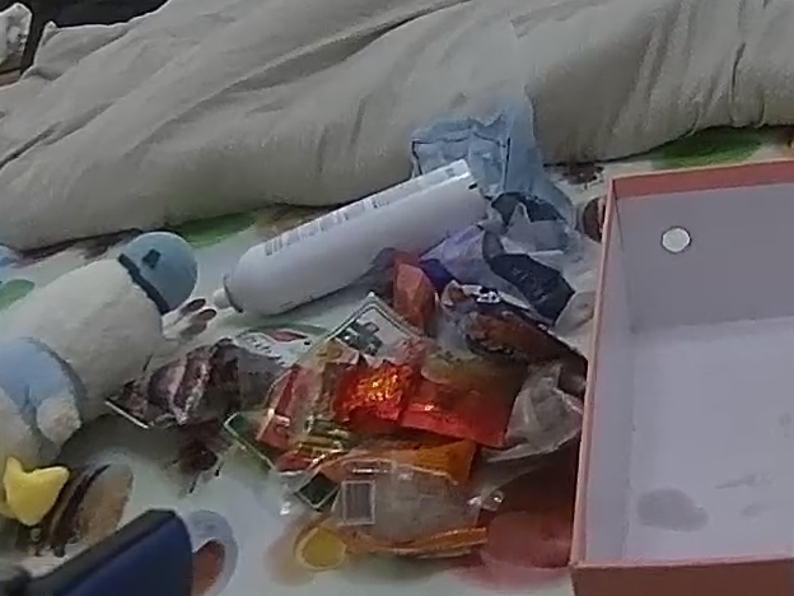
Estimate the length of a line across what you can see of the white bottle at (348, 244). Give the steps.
Actual size ≈ 22.5 cm
Opposite edges: (222, 299), (480, 188)
Apparent size = √((480 - 222)² + (299 - 188)²) = 281 px
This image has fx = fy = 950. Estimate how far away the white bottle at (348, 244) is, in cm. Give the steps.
Depth = focal length · actual size / apparent size = 950 · 22.5 / 281 = 76.1 cm
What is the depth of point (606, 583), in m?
0.318
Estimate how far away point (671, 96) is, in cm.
86.9
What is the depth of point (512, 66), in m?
0.862
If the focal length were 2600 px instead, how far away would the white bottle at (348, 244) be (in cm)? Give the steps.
Depth = focal length · actual size / apparent size = 2600 · 22.5 / 281 = 208.2 cm
